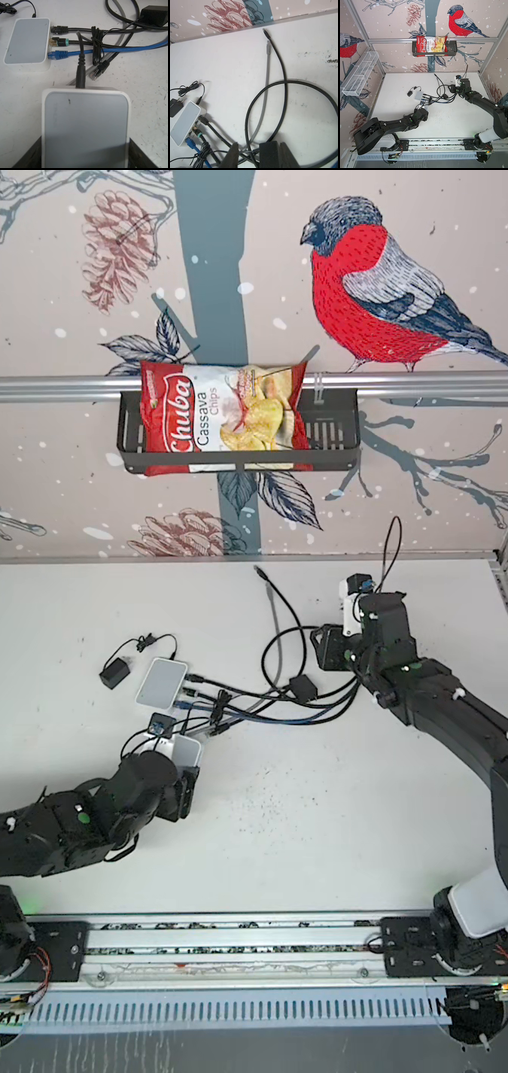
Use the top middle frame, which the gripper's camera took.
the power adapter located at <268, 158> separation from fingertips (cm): 12.3
